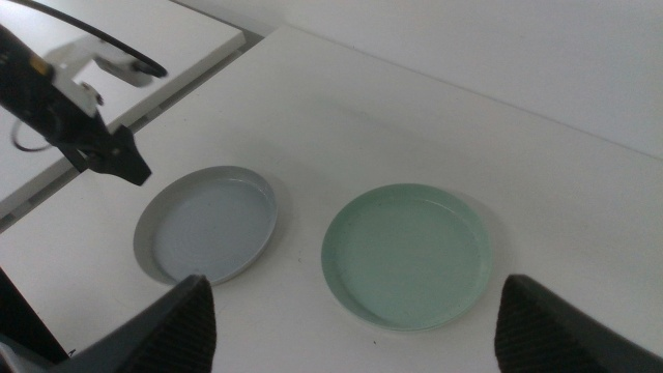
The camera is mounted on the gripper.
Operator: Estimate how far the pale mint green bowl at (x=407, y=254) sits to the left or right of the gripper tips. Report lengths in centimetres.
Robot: right 7.7cm
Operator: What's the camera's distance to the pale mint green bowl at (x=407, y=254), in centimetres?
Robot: 52.7cm
